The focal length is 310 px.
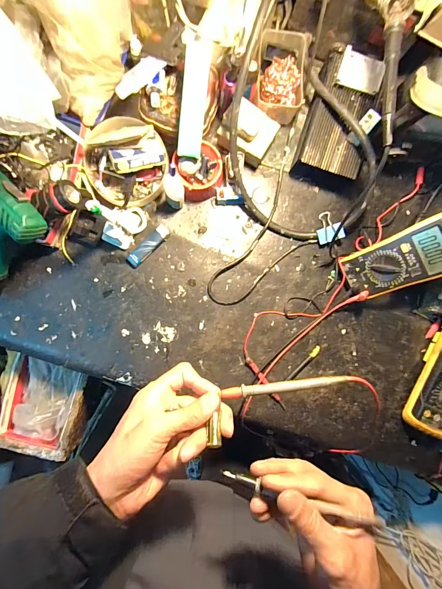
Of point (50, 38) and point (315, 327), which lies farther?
point (315, 327)

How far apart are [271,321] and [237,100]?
34.3 cm

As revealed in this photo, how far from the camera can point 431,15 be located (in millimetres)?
348

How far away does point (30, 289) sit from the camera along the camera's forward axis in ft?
1.710

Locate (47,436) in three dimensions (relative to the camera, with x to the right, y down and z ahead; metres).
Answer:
(-0.336, 0.275, 0.607)

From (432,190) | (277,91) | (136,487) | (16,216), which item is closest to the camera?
(136,487)

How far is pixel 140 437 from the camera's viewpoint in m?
0.274

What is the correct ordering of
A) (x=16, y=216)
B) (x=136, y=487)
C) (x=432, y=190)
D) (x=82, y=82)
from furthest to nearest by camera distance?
(x=432, y=190), (x=82, y=82), (x=16, y=216), (x=136, y=487)

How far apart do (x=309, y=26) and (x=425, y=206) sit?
0.356 m

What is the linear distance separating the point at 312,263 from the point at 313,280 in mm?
30

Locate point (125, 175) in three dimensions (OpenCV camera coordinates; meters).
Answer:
(-0.151, -0.188, 0.495)

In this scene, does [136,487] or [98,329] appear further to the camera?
[98,329]

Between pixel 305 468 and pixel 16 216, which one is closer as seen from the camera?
pixel 305 468

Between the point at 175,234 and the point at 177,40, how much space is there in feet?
0.929

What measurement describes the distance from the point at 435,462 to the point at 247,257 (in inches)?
19.56

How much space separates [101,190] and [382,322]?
54.1 cm

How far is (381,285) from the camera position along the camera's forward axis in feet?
1.678

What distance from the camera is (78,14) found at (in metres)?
0.374

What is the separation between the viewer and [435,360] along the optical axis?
1.766 feet

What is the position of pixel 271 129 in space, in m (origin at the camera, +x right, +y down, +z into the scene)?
(0.083, -0.267, 0.508)

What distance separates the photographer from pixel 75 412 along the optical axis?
1.929 ft

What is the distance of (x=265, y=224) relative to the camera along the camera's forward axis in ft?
1.758

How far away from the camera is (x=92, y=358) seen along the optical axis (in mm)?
532
